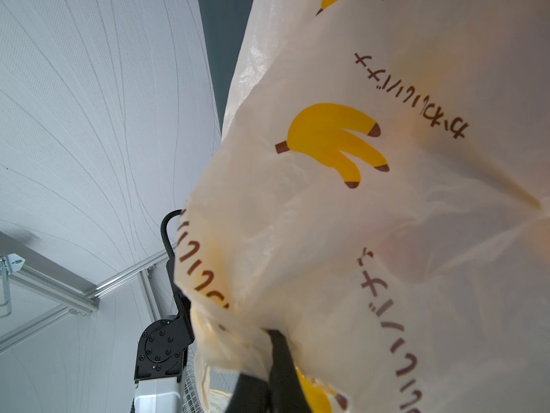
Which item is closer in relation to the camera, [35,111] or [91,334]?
[35,111]

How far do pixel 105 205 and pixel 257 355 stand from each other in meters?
0.687

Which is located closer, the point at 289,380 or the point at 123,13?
the point at 289,380

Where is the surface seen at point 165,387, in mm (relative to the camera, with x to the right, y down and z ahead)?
(-145, 223, 306)

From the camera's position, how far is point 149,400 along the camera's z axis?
0.300 metres

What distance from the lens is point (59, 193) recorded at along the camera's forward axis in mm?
507

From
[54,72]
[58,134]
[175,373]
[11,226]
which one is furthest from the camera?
[11,226]

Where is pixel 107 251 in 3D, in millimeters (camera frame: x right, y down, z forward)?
(-528, 131, 708)

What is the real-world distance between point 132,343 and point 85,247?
1.029 feet

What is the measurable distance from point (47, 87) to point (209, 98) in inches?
12.45

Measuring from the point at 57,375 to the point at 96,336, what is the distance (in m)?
0.120

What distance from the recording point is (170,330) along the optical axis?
31.8cm

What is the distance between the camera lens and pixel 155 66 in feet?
1.533

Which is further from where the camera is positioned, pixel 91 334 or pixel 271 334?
pixel 91 334

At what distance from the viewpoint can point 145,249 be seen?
0.811 m

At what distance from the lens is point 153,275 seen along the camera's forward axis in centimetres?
83.6

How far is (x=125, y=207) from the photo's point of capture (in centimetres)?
64.6

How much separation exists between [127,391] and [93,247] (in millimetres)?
394

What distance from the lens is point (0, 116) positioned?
0.370 meters

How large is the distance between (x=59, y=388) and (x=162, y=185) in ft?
2.019

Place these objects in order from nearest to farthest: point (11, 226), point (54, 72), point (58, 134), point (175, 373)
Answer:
point (175, 373), point (54, 72), point (58, 134), point (11, 226)

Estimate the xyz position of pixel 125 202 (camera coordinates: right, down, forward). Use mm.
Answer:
(-424, -11, 637)

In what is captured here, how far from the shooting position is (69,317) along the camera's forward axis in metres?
0.750
